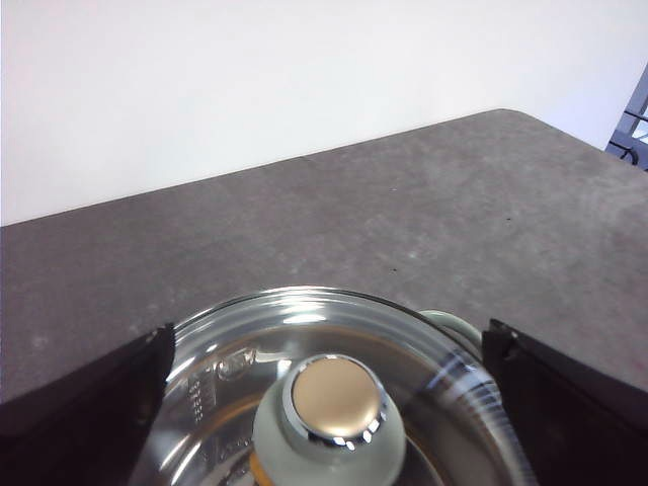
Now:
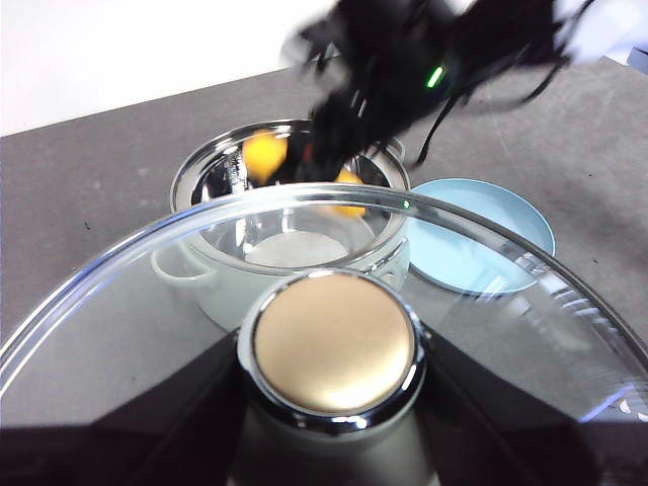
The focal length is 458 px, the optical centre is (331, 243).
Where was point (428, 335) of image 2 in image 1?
on the gripper
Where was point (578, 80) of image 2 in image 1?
[609, 192]
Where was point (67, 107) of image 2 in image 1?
out of view
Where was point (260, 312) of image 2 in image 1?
moved
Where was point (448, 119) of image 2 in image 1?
[475, 245]
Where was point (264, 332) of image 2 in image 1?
moved
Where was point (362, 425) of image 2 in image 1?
moved
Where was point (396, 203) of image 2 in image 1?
moved
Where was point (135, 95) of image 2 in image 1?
[49, 209]
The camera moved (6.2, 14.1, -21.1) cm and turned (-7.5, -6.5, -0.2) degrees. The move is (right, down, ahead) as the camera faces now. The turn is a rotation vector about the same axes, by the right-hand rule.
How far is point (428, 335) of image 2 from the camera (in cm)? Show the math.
In image 1: it moves with the camera, so can't triangulate
Depth by eye ≈ 11.8 cm
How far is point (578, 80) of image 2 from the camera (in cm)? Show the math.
In image 1: (609, 192)
Lens distortion: small
Without the rotation = (609, 192) rotated by (7.5, 6.5, 0.2) degrees = (694, 124)
Shift in x = 694 − 578 = 116 px
Pixels from centre = 694 − 331 = 363 px
Depth = (focal length × move right − pixels from centre × move ahead) / shift = (458 × 6.2 − 363 × (-21.1)) / 116 = (2839.6 − (-7659.3)) / 116 = 10498.9 / 116 = 90.5 cm
